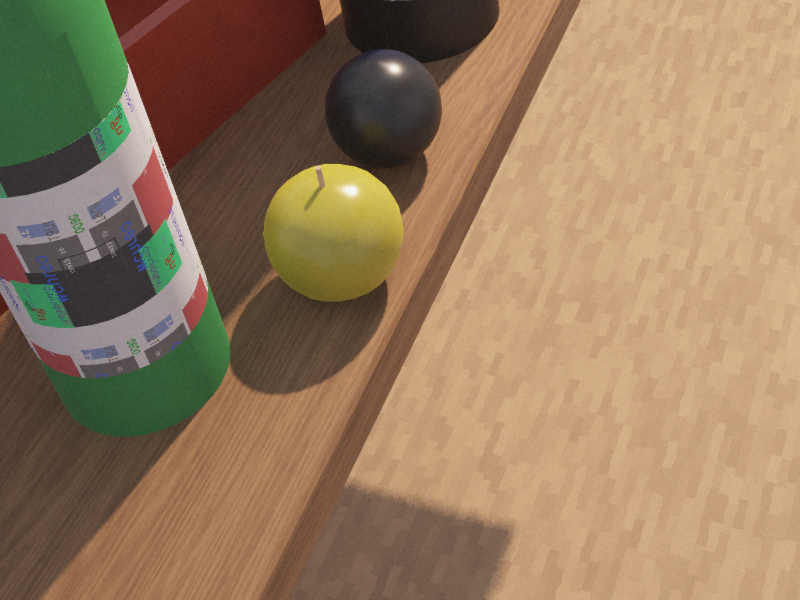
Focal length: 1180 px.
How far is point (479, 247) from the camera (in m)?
1.490
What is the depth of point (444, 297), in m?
1.441
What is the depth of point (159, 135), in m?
0.588
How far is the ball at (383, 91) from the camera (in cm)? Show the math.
Actual span ≈ 5.5 cm
Endpoints: (383, 50), (383, 168)
Span in the image = 168 - 50 = 118 px
Distance from the camera = focal length · actual span / span in the image = 1180 · 5.5 / 118 = 55.0 cm
